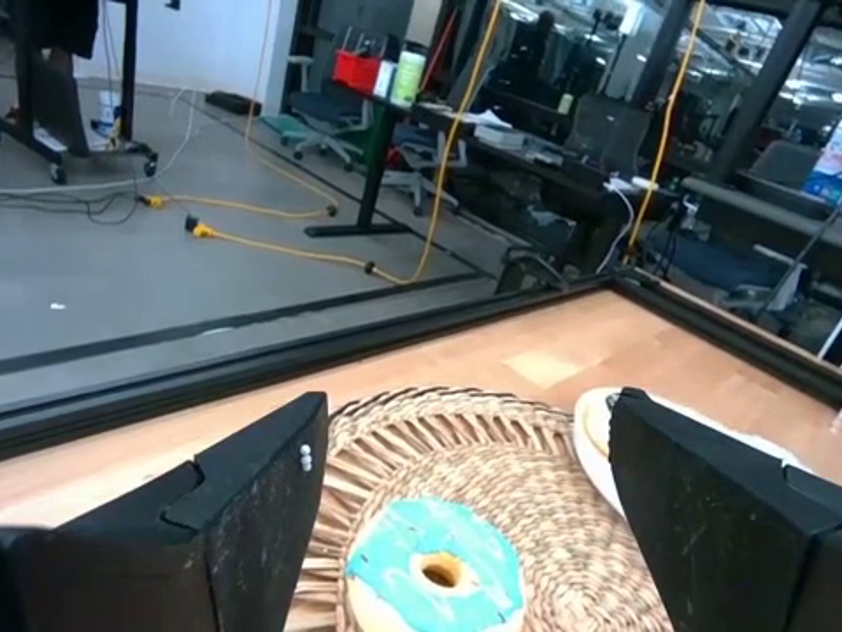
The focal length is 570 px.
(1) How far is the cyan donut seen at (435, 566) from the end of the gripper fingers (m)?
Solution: 0.167 m.
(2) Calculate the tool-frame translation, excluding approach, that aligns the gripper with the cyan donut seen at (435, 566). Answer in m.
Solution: 0.003 m to the left and 0.132 m down.
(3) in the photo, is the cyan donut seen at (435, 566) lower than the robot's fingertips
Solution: Yes.
